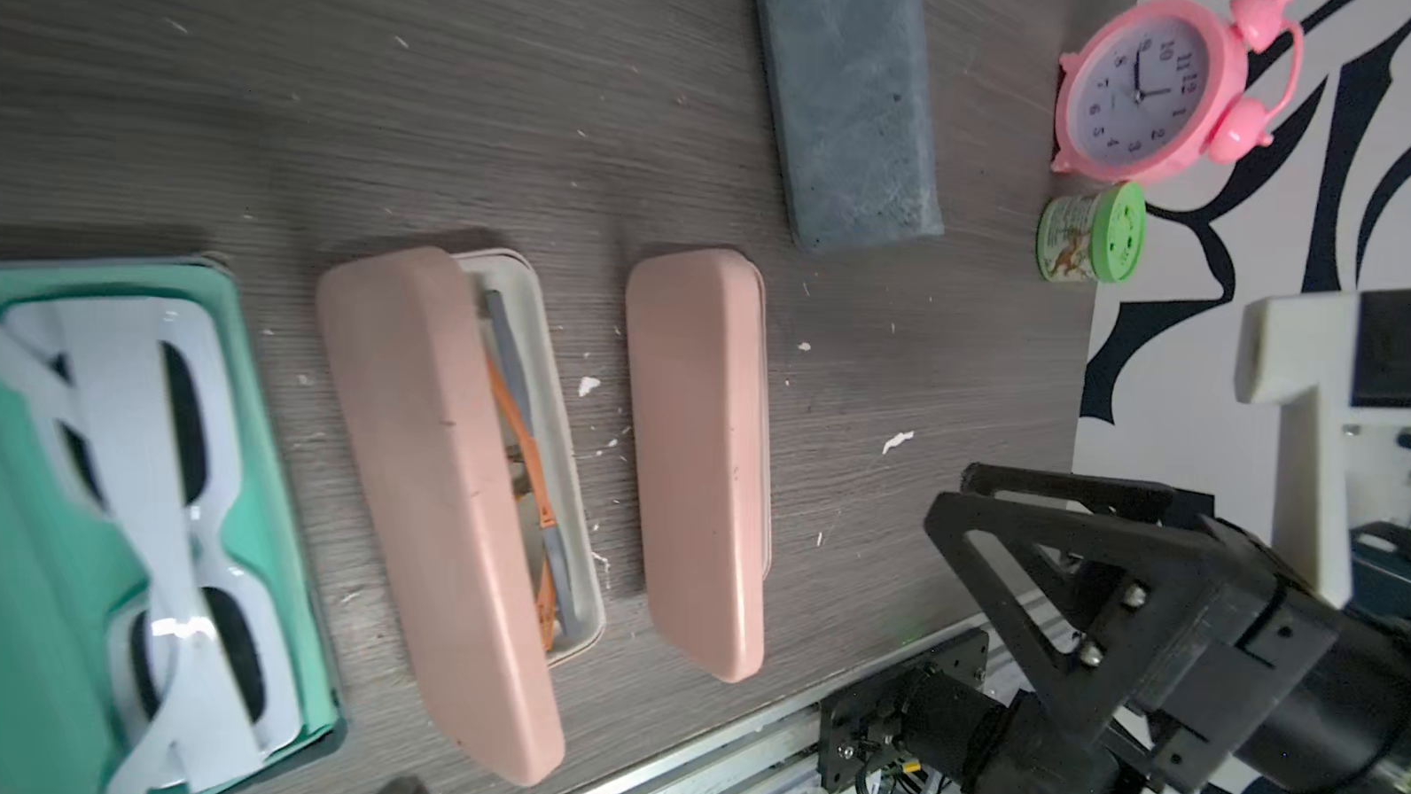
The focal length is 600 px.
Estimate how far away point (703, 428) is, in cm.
22.9
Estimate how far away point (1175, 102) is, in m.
0.407
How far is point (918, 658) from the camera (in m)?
0.464
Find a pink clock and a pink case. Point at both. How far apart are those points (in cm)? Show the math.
Pink clock: pixel (1153, 105), depth ≈ 41.8 cm
Pink case: pixel (697, 293), depth ≈ 21.8 cm
Gap in the image plane ≈ 37.1 cm
Depth gap = 41.8 - 21.8 = 20.0 cm
Total distance = sqrt(gap in the image plane^2 + depth gap^2) = sqrt(37.1^2 + 20.0^2) = 42.1 cm
